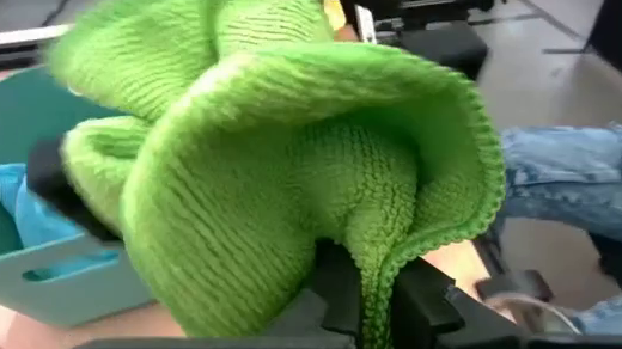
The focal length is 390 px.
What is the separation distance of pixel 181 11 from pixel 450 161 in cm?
8.9

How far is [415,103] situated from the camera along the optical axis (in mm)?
85

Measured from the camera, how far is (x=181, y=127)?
0.272ft

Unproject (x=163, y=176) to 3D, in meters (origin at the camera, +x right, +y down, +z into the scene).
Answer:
(-0.032, 0.000, 0.085)

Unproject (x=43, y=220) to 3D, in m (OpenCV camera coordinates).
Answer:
(-0.225, 0.039, 0.332)

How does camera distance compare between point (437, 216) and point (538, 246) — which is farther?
point (538, 246)

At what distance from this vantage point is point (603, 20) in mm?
2183

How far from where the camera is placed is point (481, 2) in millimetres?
766

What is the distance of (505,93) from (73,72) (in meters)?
2.351

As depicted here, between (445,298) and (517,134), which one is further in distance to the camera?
(517,134)

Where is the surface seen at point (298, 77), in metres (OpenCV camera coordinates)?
(-0.002, -0.019, 0.079)

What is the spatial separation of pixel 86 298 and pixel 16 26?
358.1 centimetres

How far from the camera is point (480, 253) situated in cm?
35.4

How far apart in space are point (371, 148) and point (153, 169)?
49mm

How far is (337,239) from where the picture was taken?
0.096m

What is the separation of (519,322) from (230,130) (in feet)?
1.054

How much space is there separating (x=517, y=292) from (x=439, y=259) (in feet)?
0.230

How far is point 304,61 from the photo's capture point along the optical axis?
7.8cm

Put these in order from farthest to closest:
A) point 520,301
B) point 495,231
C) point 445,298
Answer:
point 495,231 > point 520,301 > point 445,298

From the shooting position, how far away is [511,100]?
6.787 feet

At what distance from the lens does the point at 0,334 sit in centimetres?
33.1

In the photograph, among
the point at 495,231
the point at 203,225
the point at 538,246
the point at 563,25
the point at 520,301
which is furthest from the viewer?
the point at 563,25
